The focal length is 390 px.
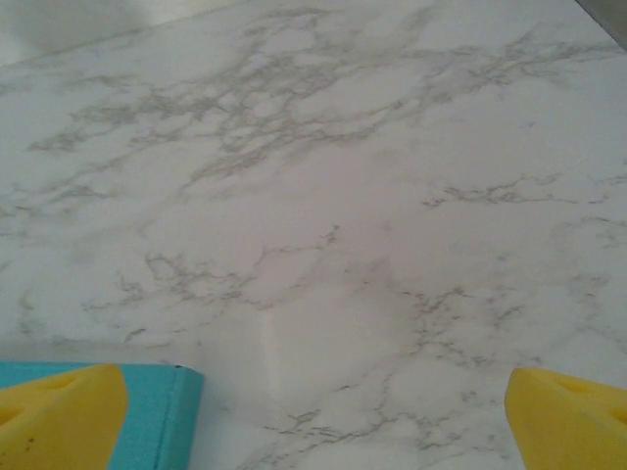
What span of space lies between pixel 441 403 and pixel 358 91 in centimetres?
26.5

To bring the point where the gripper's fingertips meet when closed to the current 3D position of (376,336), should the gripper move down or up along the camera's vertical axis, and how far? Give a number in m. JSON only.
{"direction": "down", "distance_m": 0.024}

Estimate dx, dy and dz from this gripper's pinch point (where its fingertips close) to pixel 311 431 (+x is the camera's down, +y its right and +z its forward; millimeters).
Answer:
(72, -2, 121)

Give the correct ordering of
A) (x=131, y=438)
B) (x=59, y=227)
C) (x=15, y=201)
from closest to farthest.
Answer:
1. (x=131, y=438)
2. (x=59, y=227)
3. (x=15, y=201)

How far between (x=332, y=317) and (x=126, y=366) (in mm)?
125

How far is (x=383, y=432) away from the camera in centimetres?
20.8

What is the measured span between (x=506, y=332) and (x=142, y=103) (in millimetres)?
387

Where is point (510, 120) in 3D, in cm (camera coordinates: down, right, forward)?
(-9.3, 15.6, 30.2)

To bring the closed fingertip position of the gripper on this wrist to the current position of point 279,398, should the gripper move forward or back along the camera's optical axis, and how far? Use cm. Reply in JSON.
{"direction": "forward", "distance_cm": 13.3}

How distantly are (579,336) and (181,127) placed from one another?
351 mm

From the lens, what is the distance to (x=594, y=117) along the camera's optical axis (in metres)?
0.290

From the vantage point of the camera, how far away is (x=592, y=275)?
231 millimetres

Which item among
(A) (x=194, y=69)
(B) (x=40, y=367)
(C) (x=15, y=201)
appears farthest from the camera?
(A) (x=194, y=69)

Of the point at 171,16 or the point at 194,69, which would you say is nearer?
the point at 194,69

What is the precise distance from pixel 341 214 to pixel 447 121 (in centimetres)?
12.1

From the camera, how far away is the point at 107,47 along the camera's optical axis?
0.462 meters

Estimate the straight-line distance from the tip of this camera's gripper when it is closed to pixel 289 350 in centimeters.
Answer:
15.1

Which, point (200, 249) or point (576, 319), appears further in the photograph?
point (200, 249)

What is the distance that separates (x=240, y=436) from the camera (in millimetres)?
219

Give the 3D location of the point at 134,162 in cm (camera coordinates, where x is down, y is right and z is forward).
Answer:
(-7.0, -16.3, 35.0)

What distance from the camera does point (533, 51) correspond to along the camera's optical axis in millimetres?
338

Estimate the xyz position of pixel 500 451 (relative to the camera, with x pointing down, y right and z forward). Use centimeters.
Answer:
(10.9, 9.5, 19.4)

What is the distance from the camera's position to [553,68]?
0.323 metres

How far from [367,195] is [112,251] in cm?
20.4

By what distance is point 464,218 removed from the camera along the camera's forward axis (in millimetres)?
265

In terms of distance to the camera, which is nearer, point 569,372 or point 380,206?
point 569,372

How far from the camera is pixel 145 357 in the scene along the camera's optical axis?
25.3 cm
